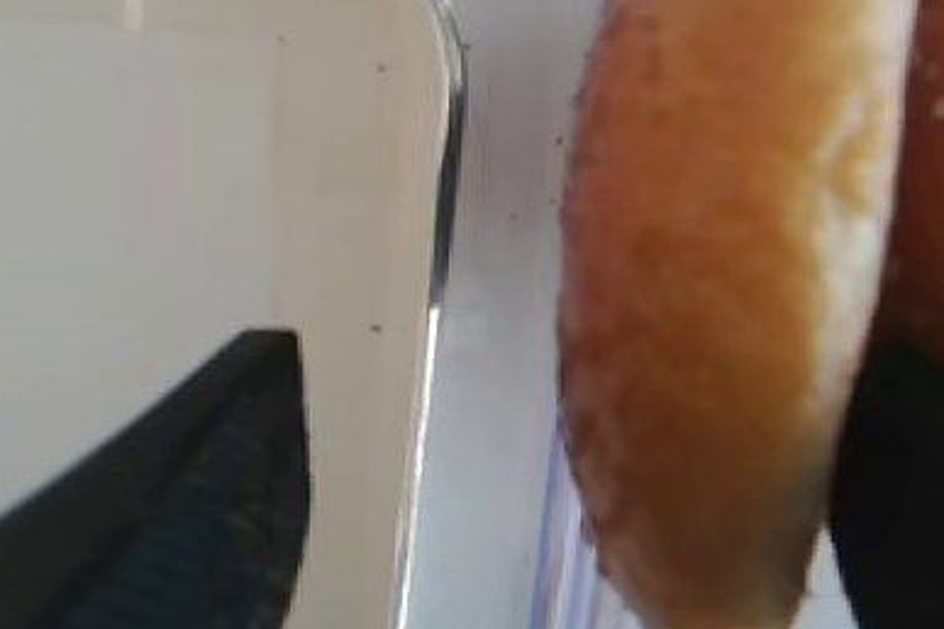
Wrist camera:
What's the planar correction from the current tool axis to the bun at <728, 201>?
Right 1.3 cm, up 3.0 cm.
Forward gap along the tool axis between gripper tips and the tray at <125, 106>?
Approximately 7.6 cm.
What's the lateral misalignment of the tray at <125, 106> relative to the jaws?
Left 7.0 cm.
